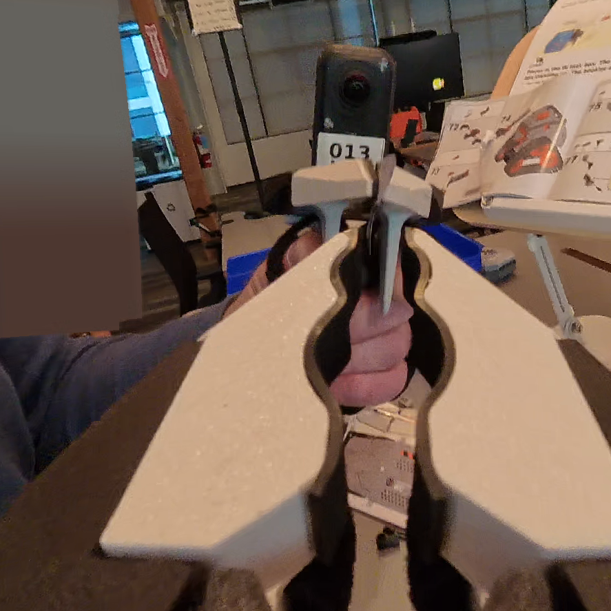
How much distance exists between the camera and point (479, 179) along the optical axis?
50.9cm

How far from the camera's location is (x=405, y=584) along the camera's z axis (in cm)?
35.0

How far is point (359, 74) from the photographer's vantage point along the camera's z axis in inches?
12.05

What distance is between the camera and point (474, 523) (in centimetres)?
6.7

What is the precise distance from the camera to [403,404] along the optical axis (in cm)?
52.8

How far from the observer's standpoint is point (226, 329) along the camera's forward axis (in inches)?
3.94

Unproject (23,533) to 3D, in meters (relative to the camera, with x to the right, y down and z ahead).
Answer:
(-0.031, 0.026, 0.071)

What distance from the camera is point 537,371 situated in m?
0.084

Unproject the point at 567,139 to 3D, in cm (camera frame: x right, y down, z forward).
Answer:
(22.5, -14.1, 43.8)

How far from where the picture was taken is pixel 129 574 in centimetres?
6.5

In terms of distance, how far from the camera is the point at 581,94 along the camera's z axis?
1.457 ft
